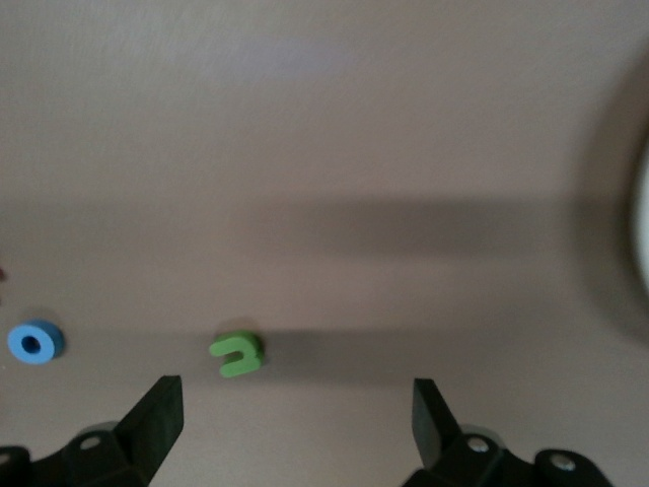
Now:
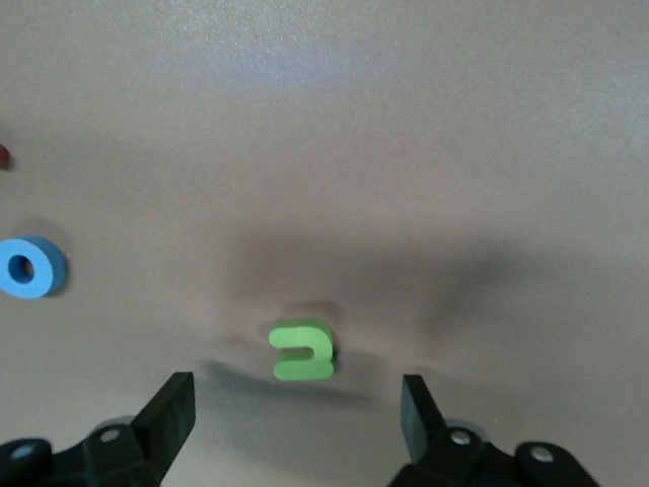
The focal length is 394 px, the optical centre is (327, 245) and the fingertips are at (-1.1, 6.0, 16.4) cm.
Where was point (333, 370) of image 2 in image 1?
[260, 363]
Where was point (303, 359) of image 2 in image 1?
[238, 359]
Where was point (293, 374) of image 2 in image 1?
[234, 372]
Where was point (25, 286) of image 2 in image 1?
[37, 355]
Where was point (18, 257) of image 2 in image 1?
[27, 337]
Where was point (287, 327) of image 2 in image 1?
[219, 341]
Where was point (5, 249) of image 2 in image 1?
[17, 333]
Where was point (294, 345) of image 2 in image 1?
[228, 352]
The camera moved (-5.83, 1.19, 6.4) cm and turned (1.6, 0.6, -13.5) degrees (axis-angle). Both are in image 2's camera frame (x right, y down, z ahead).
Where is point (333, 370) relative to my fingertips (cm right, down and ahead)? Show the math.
In image 1: (260, 363)
Lens distortion: small
Corrected for the turn = (260, 363) rotated by (-1.6, -0.6, 13.5) degrees = (228, 356)
Parallax in x = 228 - 333 = -105 px
Pixels from centre = 228 - 327 = -99 px
Depth = (focal length * move right - pixels from centre * move ahead) / parallax = (394 * (-5.83) - (-99) * 6.4) / (-105) = (-2297.02 - (-633.6)) / (-105) = -1663.42 / (-105) = 15.8 cm
Right of the camera = (x - centre x) * depth / focal length = (333 - 327) * 15.8 / 394 = 0.2 cm
Down from the camera = (y - centre y) * depth / focal length = (370 - 245) * 15.8 / 394 = 5.0 cm
From the fingertips = (right, down, depth) - fingertips = (0.2, 5.0, 15.8) - (-1.1, 6.0, 16.4) = (1.3, -1.0, -0.6) cm
Between the fingers? yes
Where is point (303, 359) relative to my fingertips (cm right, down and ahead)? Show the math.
In image 1: (238, 359)
Lens distortion: small
Corrected for the turn = (238, 359) rotated by (-1.6, -0.6, 13.5) degrees = (207, 346)
Parallax in x = 207 - 303 = -96 px
Pixels from centre = 207 - 327 = -120 px
Depth = (focal length * move right - pixels from centre * move ahead) / parallax = (394 * (-5.83) - (-120) * 6.4) / (-96) = (-2297.02 - (-768)) / (-96) = -1529.02 / (-96) = 15.9 cm
Right of the camera = (x - centre x) * depth / focal length = (303 - 327) * 15.9 / 394 = -1.0 cm
Down from the camera = (y - centre y) * depth / focal length = (359 - 245) * 15.9 / 394 = 4.6 cm
From the fingertips = (right, down, depth) - fingertips = (-1.0, 4.6, 15.9) - (-1.1, 6.0, 16.4) = (0.1, -1.4, -0.5) cm
Between the fingers? maybe
